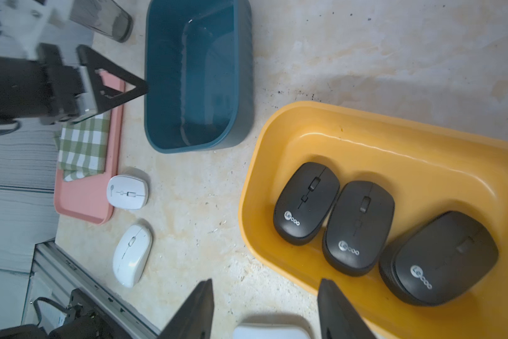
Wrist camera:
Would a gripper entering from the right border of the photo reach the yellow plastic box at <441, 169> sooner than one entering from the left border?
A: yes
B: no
A
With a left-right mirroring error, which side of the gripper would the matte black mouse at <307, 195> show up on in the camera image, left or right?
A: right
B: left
B
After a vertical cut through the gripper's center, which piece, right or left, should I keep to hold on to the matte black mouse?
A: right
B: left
A
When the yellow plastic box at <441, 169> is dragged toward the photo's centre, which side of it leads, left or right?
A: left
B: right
A
